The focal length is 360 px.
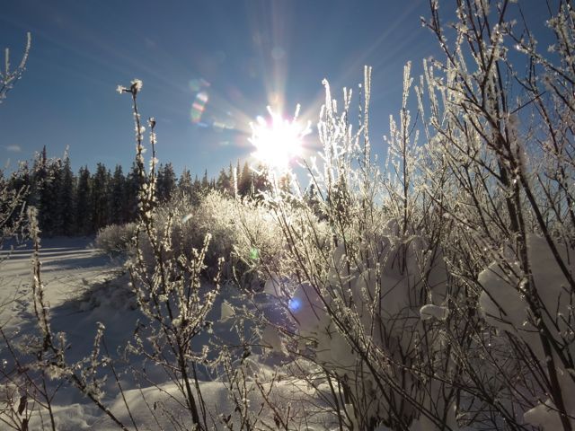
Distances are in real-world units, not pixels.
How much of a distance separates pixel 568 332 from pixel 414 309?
0.76m

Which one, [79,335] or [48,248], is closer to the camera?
[79,335]

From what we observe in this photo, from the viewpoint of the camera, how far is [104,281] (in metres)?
7.50

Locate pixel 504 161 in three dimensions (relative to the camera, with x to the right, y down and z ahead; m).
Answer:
(0.65, -0.16, 1.06)

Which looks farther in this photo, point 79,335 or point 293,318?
point 79,335

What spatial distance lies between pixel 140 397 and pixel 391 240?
8.60 ft

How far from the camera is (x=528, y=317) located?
114 cm

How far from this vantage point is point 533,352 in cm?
120

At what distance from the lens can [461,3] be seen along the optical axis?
3.67ft

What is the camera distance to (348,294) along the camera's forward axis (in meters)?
1.88

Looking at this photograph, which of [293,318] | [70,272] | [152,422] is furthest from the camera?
[70,272]

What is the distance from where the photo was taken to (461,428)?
1.82m

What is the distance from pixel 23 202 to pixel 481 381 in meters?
5.50

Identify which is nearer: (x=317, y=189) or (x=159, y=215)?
(x=317, y=189)

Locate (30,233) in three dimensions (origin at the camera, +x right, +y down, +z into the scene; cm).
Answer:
(-79, 5, 109)

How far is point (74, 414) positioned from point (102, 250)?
14.6 meters

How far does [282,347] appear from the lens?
84.4 inches

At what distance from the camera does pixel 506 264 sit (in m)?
1.07

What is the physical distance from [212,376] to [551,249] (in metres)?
3.62

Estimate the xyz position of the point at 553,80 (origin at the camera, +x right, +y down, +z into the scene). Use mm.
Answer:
(831, -422, 1108)

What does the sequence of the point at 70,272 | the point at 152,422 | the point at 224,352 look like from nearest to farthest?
1. the point at 224,352
2. the point at 152,422
3. the point at 70,272

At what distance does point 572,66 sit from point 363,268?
45.3 inches

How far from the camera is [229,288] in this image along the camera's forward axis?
677 centimetres
